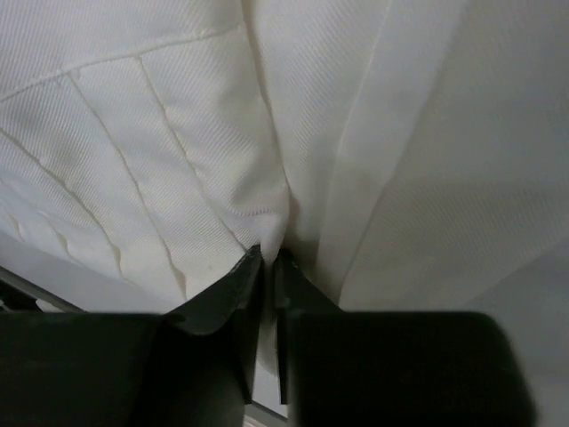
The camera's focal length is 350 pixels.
<question>Is the clothing located at (179, 133) right of the gripper or left of it?</question>
<answer>For alignment with the clothing located at (179, 133), the direction of travel is left.</answer>
<question>Along the approach axis, how far is the clothing located at (179, 133) ahead of the jaws? Roughly is fine.</question>
<answer>In the gripper's forward direction, the gap from the tips to the clothing located at (179, 133) measures 2 cm.</answer>
